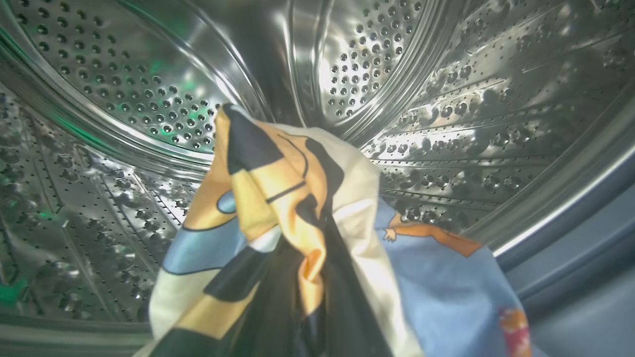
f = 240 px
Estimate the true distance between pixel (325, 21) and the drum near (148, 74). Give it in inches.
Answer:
9 inches
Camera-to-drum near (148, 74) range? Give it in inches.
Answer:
12 inches
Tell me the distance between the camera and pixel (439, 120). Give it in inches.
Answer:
12 inches
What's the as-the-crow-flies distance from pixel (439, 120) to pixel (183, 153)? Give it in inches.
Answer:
14 inches
